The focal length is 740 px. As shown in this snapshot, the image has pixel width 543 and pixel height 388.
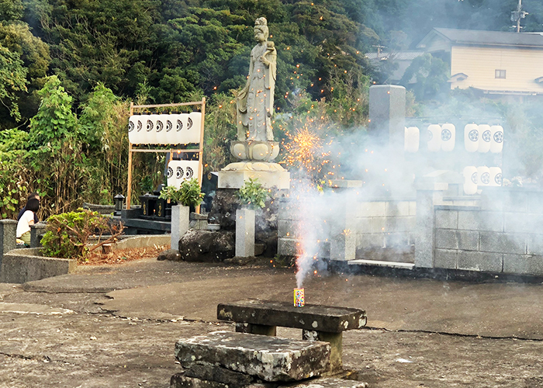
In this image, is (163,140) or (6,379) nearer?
(6,379)

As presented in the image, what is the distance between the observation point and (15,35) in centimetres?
2895

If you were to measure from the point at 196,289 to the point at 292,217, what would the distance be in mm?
2635

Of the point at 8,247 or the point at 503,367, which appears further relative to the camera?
the point at 8,247

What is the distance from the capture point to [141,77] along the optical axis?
105 ft

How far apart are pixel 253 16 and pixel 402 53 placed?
10.0m

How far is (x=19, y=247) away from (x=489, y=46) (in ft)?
90.3

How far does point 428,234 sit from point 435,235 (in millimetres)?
107

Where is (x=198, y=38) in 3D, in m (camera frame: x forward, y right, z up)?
(32.53, -3.19, 6.85)

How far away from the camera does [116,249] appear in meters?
13.6

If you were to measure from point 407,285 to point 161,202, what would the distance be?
986 cm

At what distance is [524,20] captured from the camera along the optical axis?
25.5 m

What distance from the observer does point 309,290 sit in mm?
9445

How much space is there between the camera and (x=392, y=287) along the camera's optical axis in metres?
9.49

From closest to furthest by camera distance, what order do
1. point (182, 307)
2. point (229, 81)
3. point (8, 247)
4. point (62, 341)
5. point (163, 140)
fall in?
1. point (62, 341)
2. point (182, 307)
3. point (8, 247)
4. point (163, 140)
5. point (229, 81)

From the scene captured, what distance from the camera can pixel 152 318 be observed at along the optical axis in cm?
794

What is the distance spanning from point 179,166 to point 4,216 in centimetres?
607

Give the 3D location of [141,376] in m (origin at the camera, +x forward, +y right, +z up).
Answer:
(5.49, -0.97, -1.36)

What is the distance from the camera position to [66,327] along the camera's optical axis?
744cm

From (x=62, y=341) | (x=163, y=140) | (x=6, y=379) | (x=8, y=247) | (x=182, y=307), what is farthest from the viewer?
(x=163, y=140)

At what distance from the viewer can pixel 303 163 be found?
1858 centimetres

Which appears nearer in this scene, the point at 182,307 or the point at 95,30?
the point at 182,307

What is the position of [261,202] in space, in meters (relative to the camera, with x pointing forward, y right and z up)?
(12.61, -0.17, -0.14)
